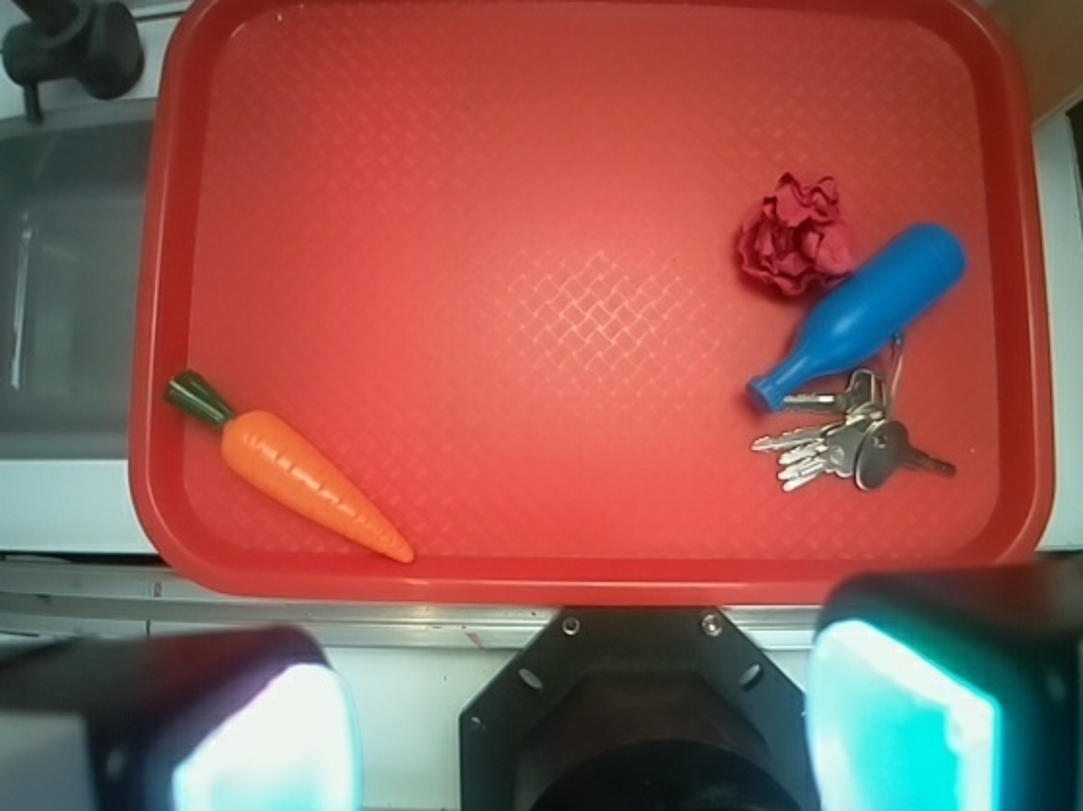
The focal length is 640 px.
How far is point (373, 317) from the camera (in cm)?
29.0
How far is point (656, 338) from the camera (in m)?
0.29
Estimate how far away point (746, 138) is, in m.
0.30
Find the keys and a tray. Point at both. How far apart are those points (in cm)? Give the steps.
Keys: pixel (841, 447), depth ≈ 29.1 cm
Tray: pixel (544, 260), depth ≈ 29.4 cm
Difference across the image ≈ 16.1 cm
Depth difference = 29.4 - 29.1 = 0.3 cm
Distance = √(difference across the image² + depth difference²) = √(16.1² + 0.3²) = 16.1 cm
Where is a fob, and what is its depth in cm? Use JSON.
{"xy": [880, 454], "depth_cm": 29.1}
